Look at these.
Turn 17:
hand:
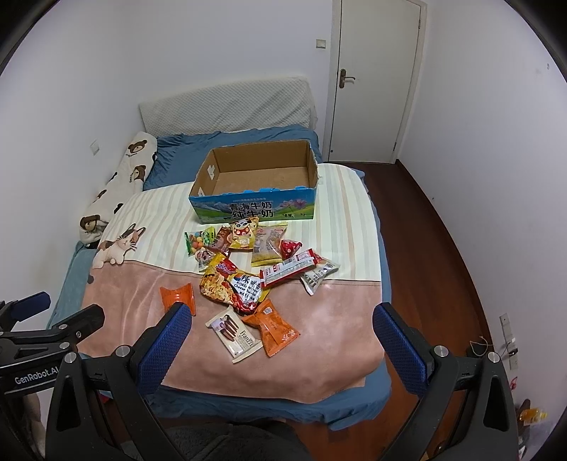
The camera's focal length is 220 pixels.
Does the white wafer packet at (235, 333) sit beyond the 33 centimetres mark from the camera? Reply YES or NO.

YES

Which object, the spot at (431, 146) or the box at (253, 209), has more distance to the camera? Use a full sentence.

Looking at the spot at (431, 146) and the box at (253, 209), the one further back is the spot at (431, 146).

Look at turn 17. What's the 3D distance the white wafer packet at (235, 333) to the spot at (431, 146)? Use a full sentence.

Between the white wafer packet at (235, 333) and the spot at (431, 146), the distance is 201.8 centimetres.

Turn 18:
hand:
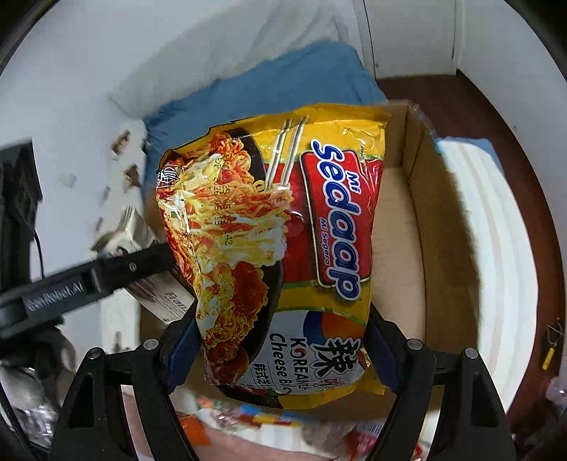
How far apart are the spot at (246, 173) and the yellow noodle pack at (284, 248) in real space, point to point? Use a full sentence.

The spot at (246, 173) and the yellow noodle pack at (284, 248) are 3.6 centimetres apart.

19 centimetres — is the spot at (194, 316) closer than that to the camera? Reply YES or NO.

YES

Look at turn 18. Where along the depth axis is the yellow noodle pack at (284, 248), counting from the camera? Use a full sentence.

From the look of it, the yellow noodle pack at (284, 248) is 9.0 centimetres from the camera.

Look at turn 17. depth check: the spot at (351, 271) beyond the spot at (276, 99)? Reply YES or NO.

NO

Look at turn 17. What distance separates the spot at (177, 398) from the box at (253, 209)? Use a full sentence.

The real-world distance between the spot at (177, 398) and the box at (253, 209) is approximately 61.3 centimetres.

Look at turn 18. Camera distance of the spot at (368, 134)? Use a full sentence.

The depth of the spot at (368, 134) is 8.9 centimetres.

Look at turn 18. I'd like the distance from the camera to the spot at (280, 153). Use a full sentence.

From the look of it, the spot at (280, 153) is 9.0 centimetres from the camera.

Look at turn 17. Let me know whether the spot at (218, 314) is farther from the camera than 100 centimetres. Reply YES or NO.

NO

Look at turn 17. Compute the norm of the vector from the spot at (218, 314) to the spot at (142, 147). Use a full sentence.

Going straight from the spot at (218, 314) to the spot at (142, 147) covers 143.3 centimetres.

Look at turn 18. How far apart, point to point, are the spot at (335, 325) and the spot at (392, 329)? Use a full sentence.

Measured in 3D, the distance from the spot at (335, 325) to the spot at (392, 329) is 2.8 centimetres.

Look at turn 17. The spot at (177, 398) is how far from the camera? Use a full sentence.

The distance between the lens and the spot at (177, 398) is 48.4 centimetres.

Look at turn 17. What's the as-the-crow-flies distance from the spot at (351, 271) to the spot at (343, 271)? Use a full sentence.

Between the spot at (351, 271) and the spot at (343, 271), the distance is 2.0 centimetres.

